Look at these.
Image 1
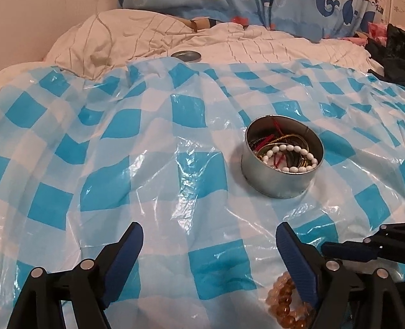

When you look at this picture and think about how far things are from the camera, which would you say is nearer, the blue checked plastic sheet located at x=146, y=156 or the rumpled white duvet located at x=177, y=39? The blue checked plastic sheet
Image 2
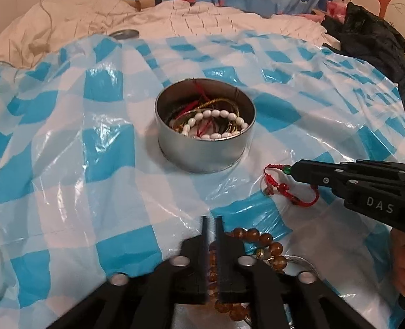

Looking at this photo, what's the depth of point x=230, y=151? Around 0.175 metres
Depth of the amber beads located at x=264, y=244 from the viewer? Around 0.125 metres
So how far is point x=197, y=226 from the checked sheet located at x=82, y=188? Around 0.108 metres
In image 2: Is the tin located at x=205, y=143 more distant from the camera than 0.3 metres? No
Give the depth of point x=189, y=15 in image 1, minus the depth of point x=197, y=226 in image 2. 0.626 metres
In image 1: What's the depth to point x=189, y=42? Around 0.656 metres
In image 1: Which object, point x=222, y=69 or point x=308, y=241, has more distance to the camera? Point x=222, y=69
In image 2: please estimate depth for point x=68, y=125 Around 0.160 metres
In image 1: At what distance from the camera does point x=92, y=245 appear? Around 0.162 metres
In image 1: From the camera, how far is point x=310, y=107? Around 0.324 metres
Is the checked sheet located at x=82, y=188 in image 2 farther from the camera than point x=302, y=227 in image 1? No
